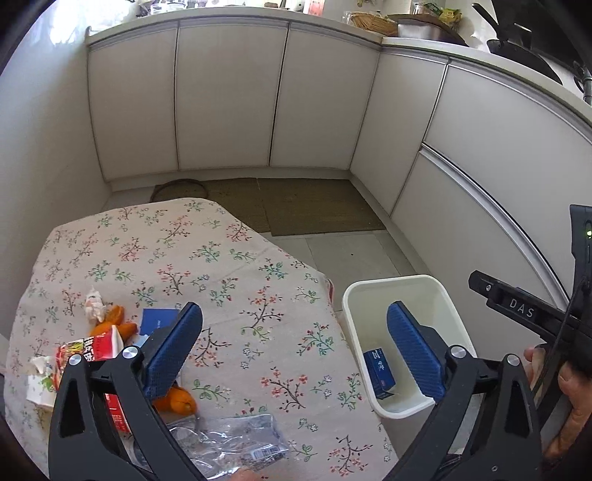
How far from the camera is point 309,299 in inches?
12.65

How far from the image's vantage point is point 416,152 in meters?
0.644

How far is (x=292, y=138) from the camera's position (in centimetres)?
90.8

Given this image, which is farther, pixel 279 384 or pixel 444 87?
pixel 444 87

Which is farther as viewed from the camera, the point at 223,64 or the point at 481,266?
the point at 223,64

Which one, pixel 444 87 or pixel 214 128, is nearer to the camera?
pixel 444 87

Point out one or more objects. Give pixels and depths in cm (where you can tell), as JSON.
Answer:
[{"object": "red carton", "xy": [92, 348]}, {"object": "clear wrapper", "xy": [236, 440]}, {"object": "blue box", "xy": [379, 372], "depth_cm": 43.7}, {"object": "white bin", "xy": [392, 286], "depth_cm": 36.9}, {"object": "floral tablecloth", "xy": [192, 255], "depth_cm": 34.2}]

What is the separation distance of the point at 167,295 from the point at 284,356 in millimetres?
179

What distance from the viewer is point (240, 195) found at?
929 mm

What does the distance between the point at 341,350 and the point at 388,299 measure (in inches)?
6.65

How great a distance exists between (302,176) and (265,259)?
2.634 feet

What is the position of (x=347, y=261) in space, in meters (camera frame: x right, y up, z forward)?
(0.176, -0.066, 0.756)

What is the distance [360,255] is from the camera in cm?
78.4

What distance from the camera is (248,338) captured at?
0.866 ft

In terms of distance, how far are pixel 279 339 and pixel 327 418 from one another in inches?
4.63

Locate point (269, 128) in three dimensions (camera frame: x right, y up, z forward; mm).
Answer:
(-106, 465, 849)

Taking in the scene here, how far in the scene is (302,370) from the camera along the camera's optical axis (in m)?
0.244

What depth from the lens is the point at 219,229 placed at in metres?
0.395
